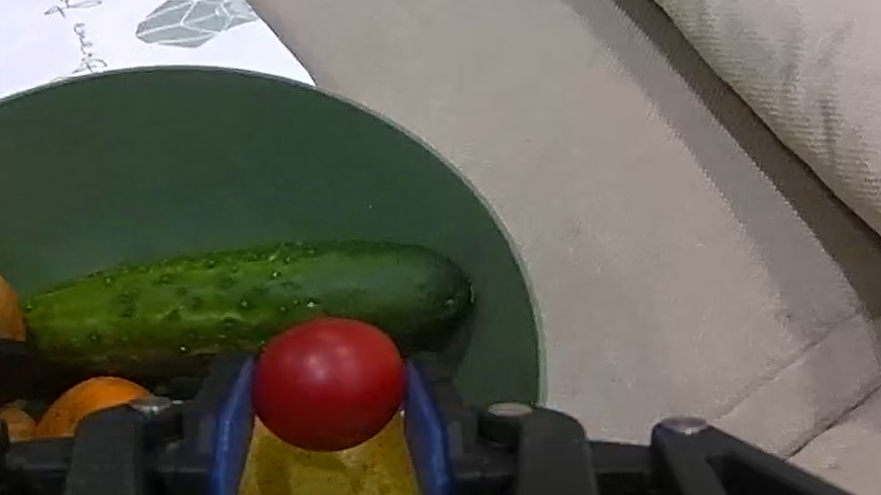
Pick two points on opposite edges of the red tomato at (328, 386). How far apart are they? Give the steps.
Real size ≈ 2.3 cm
Edges: (328, 319), (328, 450)
Size in the image = 450 - 319 = 131 px
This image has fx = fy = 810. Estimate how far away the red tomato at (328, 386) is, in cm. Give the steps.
Distance from the camera = focal length * real size / size in the image = 810 * 2.3 / 131 = 14.2 cm
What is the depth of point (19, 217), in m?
0.251
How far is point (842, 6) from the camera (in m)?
0.288
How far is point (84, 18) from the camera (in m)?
0.417
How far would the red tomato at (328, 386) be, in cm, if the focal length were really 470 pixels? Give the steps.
Distance from the camera = focal length * real size / size in the image = 470 * 2.3 / 131 = 8.3 cm
